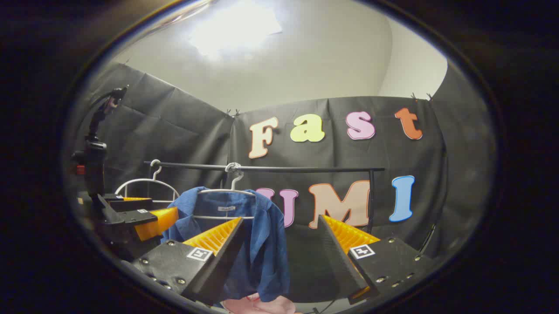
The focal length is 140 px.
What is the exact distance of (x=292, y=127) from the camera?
39.05 inches

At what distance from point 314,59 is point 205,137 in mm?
1481

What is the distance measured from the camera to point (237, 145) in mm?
1150

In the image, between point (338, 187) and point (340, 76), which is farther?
point (340, 76)

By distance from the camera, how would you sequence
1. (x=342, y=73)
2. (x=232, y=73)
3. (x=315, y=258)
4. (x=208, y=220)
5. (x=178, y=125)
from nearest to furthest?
(x=208, y=220) → (x=315, y=258) → (x=178, y=125) → (x=342, y=73) → (x=232, y=73)

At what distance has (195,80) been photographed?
1.327 m

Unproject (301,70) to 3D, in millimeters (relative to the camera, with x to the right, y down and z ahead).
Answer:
(256, -1215, 1327)

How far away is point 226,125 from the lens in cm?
123.1

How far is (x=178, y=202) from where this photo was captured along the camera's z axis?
241 millimetres

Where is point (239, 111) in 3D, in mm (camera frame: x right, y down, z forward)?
(-473, -634, 1459)

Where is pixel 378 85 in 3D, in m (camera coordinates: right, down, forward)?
(1.299, -1.136, 1.239)

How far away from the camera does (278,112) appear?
43.79 inches

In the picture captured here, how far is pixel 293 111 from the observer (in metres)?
1.054

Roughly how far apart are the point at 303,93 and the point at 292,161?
40.49 inches

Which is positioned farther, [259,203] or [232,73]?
[232,73]

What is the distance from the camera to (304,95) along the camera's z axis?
1.377 metres

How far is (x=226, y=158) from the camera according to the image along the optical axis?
111.7 centimetres

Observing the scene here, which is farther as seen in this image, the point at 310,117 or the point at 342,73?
the point at 342,73

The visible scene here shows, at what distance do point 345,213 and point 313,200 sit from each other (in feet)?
0.661

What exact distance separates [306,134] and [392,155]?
592 millimetres

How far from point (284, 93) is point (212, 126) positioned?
2.987 feet

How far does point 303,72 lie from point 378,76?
1010 mm

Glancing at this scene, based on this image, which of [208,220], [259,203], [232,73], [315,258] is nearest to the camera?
[208,220]
